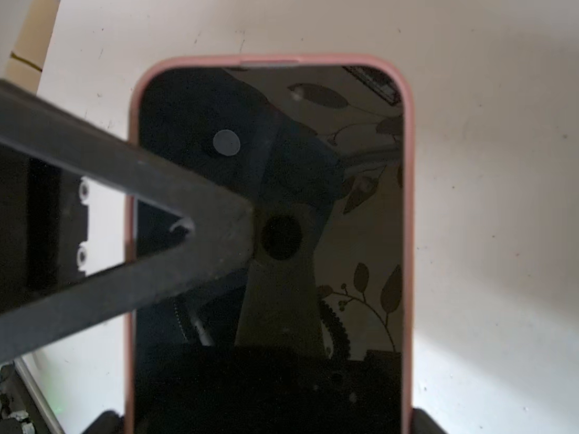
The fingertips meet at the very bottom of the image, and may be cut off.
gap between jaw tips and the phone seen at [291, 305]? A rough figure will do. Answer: My estimate: 0.03 meters.
